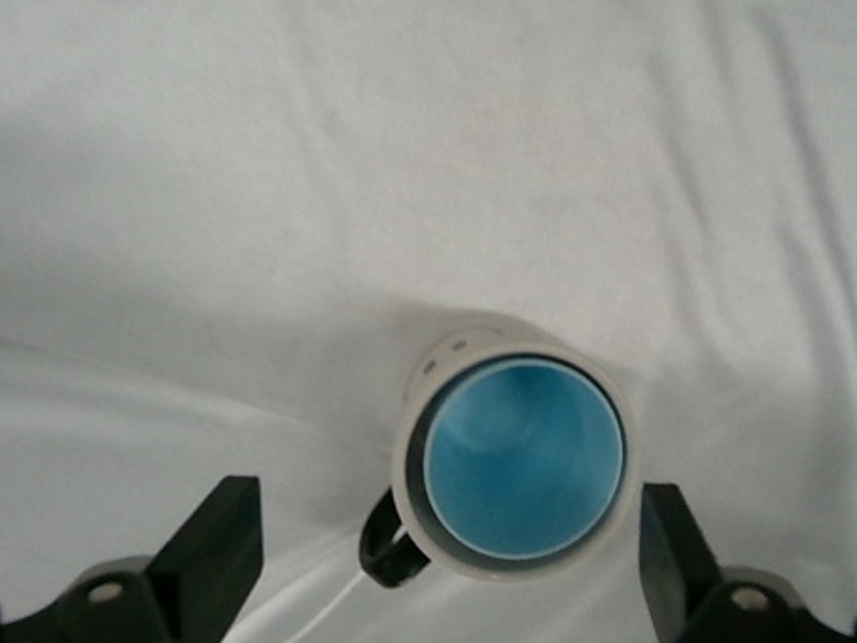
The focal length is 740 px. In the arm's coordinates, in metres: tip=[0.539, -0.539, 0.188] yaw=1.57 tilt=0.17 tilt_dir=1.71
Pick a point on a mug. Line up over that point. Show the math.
Mug: pixel (462, 352)
Going straight down, the gripper lands at: (420, 393)
Gap right in the picture ≈ 0.018 m
Gap up in the picture ≈ 0.011 m
Picture right, in the arm's axes = (cos(yaw), sin(yaw)) = (cos(1.57), sin(1.57)) = (0.001, 1.000)
Picture up, in the arm's axes = (-sin(yaw), cos(yaw)) = (-1.000, 0.001)
Move = gap right * picture right + gap up * picture up = 0.018 * (0.001, 1.000) + 0.011 * (-1.000, 0.001) = (-0.011, 0.018) m
Target = tip + move = (0.539, -0.539) + (-0.011, 0.018) = (0.528, -0.521) m
Length of the move = sqrt((-0.011)^2 + 0.018^2) = 0.021 m
Lined up already (within 0.02 m)? 0.021 >= 0.02, so no
